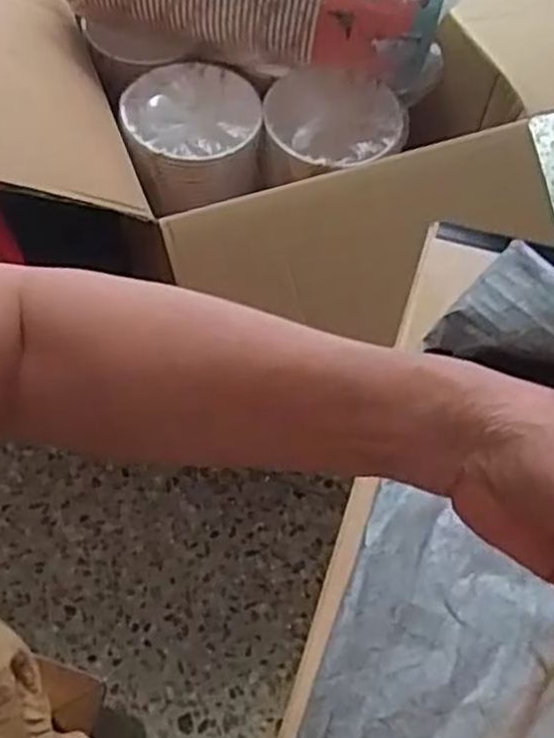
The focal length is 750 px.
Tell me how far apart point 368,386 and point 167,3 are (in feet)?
2.411

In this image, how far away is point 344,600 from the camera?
442 millimetres

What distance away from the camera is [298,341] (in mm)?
321

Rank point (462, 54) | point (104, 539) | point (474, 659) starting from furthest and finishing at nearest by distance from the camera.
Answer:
1. point (104, 539)
2. point (462, 54)
3. point (474, 659)

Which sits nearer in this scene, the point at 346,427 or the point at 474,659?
the point at 346,427

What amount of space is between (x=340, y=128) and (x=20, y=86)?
0.383 m

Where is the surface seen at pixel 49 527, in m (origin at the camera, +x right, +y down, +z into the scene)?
(-0.326, 0.226, 1.084)

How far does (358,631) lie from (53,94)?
0.715 metres

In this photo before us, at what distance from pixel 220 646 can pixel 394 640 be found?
648 mm

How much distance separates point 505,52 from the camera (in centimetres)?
100.7

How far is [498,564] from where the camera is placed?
46.0 cm

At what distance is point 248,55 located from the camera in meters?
0.892

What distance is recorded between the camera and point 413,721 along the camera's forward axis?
1.384ft

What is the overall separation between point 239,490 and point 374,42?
2.097 feet

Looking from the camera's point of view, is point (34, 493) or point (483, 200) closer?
point (483, 200)

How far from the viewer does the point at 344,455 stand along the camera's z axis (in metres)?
0.328

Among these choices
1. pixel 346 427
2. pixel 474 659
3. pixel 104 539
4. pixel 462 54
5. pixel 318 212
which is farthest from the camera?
pixel 104 539

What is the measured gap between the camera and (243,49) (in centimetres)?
88.9

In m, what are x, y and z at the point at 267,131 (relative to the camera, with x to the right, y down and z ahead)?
(-0.012, -0.284, 0.886)

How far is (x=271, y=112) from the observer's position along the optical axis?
0.908 metres

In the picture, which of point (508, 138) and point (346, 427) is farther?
point (508, 138)

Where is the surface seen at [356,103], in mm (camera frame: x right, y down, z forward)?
(98, -325, 908)

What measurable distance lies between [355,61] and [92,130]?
33.0 centimetres
